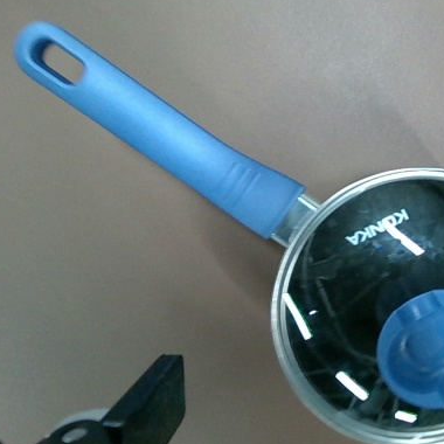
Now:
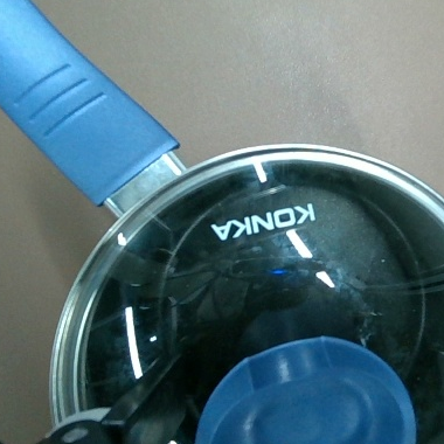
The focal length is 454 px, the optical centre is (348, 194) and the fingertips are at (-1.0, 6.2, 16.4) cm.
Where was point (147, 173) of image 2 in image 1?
[292, 211]
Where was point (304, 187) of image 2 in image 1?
[394, 194]
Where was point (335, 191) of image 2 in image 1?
[414, 190]
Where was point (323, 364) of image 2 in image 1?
[438, 305]
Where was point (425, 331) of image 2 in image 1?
out of view
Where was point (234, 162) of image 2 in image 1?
[347, 193]
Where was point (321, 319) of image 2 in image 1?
[426, 278]
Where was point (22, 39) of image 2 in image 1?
[209, 156]
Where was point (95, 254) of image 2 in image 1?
[281, 276]
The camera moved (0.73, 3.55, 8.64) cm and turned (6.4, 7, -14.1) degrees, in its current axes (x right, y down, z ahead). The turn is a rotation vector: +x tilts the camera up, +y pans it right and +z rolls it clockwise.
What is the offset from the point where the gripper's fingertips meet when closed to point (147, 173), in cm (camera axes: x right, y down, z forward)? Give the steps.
Same point in image 1: (292, 211)
Lens distortion: small
Without the rotation = (292, 211) rotated by (-6.4, -7, 14.1) degrees = (225, 241)
Parallax in x = 225 - 147 = 78 px
Pixels from centre = 225 - 348 = -123 px
Depth = (focal length * move right - pixels from centre * move ahead) / parallax = (454 * 0.73 - (-123) * 8.64) / 78 = (331.42 - (-1062.72)) / 78 = 1394.14 / 78 = 17.9 cm
Right of the camera = (x - centre x) * depth / focal length = (147 - 348) * 17.9 / 454 = -7.9 cm
Down from the camera = (y - centre y) * depth / focal length = (173 - 194) * 17.9 / 454 = -0.8 cm
From the fingertips = (right, down, depth) - fingertips = (-7.9, -0.8, 17.9) - (-1.0, 6.2, 16.4) = (-6.9, -7.0, 1.5) cm
Between the fingers? no
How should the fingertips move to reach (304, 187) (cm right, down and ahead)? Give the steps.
Same point in image 1: (394, 194)
Lens distortion: small
Without the rotation = (394, 194) rotated by (-6.4, -7, 14.1) degrees = (331, 249)
Parallax in y = 249 - 187 = 62 px
Pixels from centre = 249 - 194 = 55 px
Depth = (focal length * move down - pixels from centre * move ahead) / parallax = (454 * 3.55 - 55 * 8.64) / 62 = (1611.7 - 475.2) / 62 = 1136.5 / 62 = 18.3 cm
Right of the camera = (x - centre x) * depth / focal length = (304 - 348) * 18.3 / 454 = -1.8 cm
Down from the camera = (y - centre y) * depth / focal length = (187 - 194) * 18.3 / 454 = -0.3 cm
From the fingertips = (right, down, depth) - fingertips = (-1.8, -0.3, 18.3) - (-1.0, 6.2, 16.4) = (-0.8, -6.5, 1.9) cm
Between the fingers? no
